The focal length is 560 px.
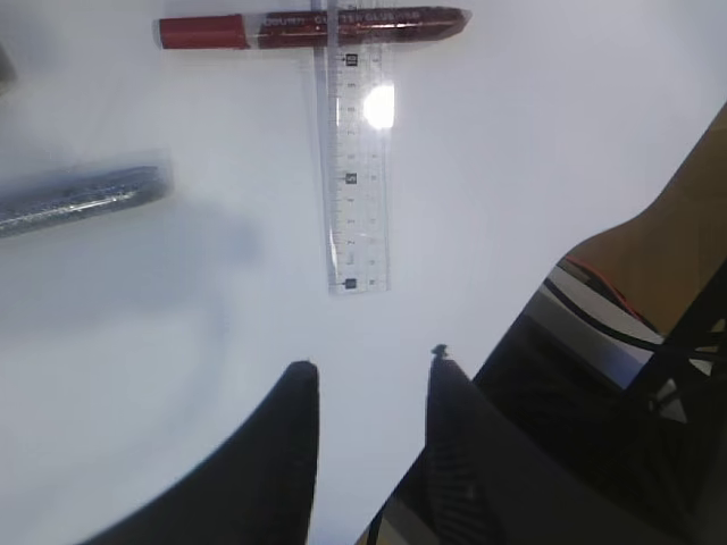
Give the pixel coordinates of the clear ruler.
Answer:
[353, 159]

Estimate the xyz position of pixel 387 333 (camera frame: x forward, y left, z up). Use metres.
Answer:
(0.271, -0.012, -0.039)

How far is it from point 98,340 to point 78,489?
70 mm

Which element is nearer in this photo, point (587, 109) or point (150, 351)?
point (150, 351)

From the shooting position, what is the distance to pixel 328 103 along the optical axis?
24.6cm

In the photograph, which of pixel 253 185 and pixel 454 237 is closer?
pixel 253 185

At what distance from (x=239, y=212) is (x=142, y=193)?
0.131 ft

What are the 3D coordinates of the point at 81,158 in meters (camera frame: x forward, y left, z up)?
(0.230, 0.115, 0.039)

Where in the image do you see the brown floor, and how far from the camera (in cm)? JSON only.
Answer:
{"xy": [682, 217], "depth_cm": 126.4}

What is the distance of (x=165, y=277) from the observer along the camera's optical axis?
0.801 ft

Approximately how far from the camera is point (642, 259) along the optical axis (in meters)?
1.265

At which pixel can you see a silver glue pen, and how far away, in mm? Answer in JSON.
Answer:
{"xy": [80, 196], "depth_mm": 222}

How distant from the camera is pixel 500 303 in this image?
281mm

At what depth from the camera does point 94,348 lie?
24.3 cm

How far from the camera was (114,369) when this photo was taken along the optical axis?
24.6 cm

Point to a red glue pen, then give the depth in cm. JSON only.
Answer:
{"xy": [312, 25], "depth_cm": 22.9}

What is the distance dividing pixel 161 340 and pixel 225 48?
12.8cm

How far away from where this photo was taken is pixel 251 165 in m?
0.244

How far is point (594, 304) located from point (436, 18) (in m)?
0.548

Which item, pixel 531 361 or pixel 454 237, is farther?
pixel 531 361

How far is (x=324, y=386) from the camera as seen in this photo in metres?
0.268
